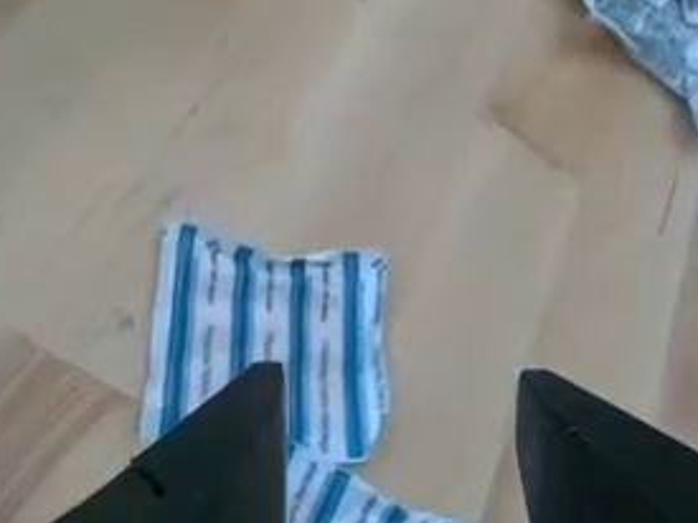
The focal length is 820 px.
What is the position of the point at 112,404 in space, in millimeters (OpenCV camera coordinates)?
(-56, 34, 193)

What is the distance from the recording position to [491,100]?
281 millimetres

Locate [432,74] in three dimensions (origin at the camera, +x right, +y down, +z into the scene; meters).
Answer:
(0.028, -0.062, 0.275)

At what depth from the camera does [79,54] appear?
22.4cm

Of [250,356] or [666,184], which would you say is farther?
[666,184]

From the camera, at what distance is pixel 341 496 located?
0.674 ft

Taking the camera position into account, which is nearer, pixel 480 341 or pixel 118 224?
pixel 118 224

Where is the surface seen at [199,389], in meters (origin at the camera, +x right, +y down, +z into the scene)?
(-0.037, 0.031, 0.201)

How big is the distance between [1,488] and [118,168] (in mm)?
85

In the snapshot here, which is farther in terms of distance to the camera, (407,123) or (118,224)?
(407,123)

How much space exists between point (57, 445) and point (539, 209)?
0.541ft

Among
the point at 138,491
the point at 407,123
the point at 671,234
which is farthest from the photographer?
the point at 671,234

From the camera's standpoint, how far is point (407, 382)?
0.226 m

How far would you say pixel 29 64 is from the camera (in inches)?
8.56

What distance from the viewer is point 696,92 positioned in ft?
1.041

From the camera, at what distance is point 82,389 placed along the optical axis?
7.53 inches

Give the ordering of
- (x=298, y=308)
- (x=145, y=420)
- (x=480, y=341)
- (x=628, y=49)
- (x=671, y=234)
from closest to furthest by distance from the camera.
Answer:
(x=145, y=420), (x=298, y=308), (x=480, y=341), (x=671, y=234), (x=628, y=49)

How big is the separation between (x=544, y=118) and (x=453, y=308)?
87 mm

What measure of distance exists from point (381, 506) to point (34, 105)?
13.7cm

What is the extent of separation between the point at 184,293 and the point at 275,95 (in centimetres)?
7.1

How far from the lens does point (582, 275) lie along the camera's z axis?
0.267 metres

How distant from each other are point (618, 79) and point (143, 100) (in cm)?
18.1

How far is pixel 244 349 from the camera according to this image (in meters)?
0.210
